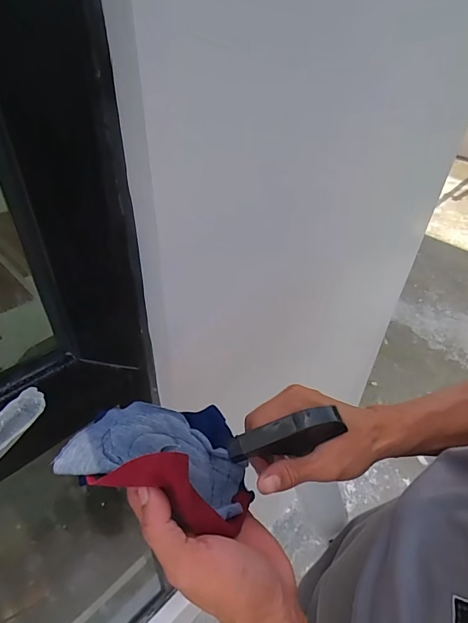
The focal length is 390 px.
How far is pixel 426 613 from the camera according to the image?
22.6cm

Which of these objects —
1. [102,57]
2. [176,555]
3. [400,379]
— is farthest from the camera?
[400,379]

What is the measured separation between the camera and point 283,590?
248 millimetres

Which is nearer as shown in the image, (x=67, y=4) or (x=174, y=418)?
(x=67, y=4)

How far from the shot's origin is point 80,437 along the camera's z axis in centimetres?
28.1

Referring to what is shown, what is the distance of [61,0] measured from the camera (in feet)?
0.747

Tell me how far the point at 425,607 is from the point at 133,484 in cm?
18.9

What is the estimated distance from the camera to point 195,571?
0.223 metres

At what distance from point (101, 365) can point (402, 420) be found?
28.0cm

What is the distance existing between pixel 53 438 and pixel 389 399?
4.831 ft

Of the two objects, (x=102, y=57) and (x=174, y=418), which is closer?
(x=102, y=57)

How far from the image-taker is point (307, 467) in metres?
0.291

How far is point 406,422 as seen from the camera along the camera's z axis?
1.097 feet

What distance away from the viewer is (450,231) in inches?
95.73

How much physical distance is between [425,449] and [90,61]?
0.396 metres

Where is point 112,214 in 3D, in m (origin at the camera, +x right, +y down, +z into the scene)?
(-0.099, -0.079, 0.314)

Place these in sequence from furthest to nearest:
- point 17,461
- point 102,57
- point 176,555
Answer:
point 17,461 → point 102,57 → point 176,555

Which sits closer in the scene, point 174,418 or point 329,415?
point 329,415

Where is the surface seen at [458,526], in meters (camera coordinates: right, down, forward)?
(0.140, 0.135, 0.242)

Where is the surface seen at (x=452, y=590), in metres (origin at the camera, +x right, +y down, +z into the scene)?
(0.125, 0.159, 0.220)

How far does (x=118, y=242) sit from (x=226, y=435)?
19.2 cm

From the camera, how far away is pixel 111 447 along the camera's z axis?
27.4 cm

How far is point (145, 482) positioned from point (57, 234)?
0.188m
